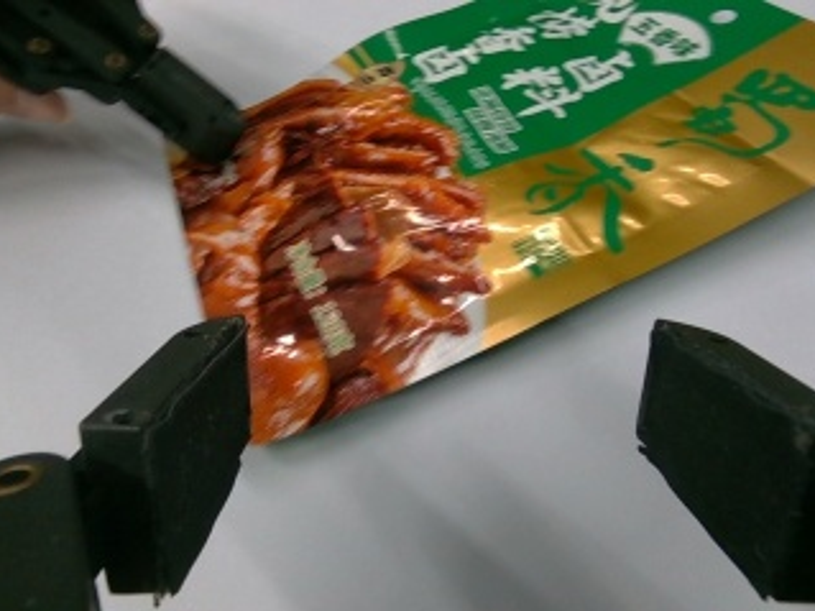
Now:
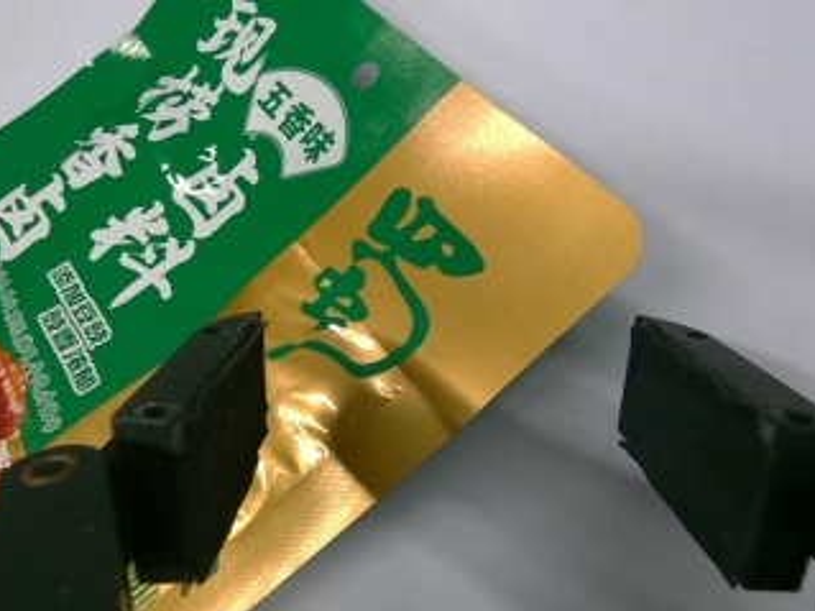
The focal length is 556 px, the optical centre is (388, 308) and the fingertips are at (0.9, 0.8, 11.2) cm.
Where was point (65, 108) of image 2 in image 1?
[469, 15]
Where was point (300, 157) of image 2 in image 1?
[669, 55]
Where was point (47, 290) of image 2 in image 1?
[469, 98]
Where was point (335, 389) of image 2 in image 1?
[718, 161]
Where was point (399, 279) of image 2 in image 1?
[763, 112]
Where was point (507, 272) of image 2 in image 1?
out of view
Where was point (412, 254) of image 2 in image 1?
[773, 99]
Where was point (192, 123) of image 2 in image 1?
[573, 35]
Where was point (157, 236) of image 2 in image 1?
[553, 84]
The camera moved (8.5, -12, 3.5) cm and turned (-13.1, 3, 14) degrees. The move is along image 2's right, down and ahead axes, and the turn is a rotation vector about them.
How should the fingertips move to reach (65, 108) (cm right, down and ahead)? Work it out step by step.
In image 1: (469, 15)
Lens distortion: small
With the camera's turn undone = (469, 15) rotated by (13.1, -3, -14) degrees = (348, -181)
Parallax in y = -181 - 108 = -289 px
Pixels from centre = -181 - 308 = -489 px
Depth = (focal length × move down - pixels from centre × move ahead) / parallax = (556 × (-12) - (-489) × 3.5) / (-289) = (-6672 - (-1711.5)) / (-289) = -4960.5 / (-289) = 17.2 cm
Right of the camera = (x - centre x) × depth / focal length = (65 - 388) × 17.2 / 556 = -10.0 cm
Down from the camera = (y - centre y) × depth / focal length = (108 - 308) × 17.2 / 556 = -6.2 cm
Offset = (right, down, depth) - fingertips = (-10.0, -6.2, 17.2) - (0.9, 0.8, 11.2) = (-10.9, -7.0, 6.0) cm
Between the fingers? no
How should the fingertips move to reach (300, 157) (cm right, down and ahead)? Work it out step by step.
In image 1: (669, 55)
Lens distortion: small
With the camera's turn undone = (669, 55) rotated by (13.1, -3, -14) degrees = (580, -180)
Parallax in y = -180 - 157 = -337 px
Pixels from centre = -180 - 308 = -488 px
Depth = (focal length × move down - pixels from centre × move ahead) / parallax = (556 × (-12) - (-488) × 3.5) / (-337) = (-6672 - (-1708)) / (-337) = -4964 / (-337) = 14.7 cm
Right of the camera = (x - centre x) × depth / focal length = (300 - 388) × 14.7 / 556 = -2.3 cm
Down from the camera = (y - centre y) × depth / focal length = (157 - 308) × 14.7 / 556 = -4.0 cm
Offset = (right, down, depth) - fingertips = (-2.3, -4.0, 14.7) - (0.9, 0.8, 11.2) = (-3.2, -4.8, 3.5) cm
Between the fingers? no
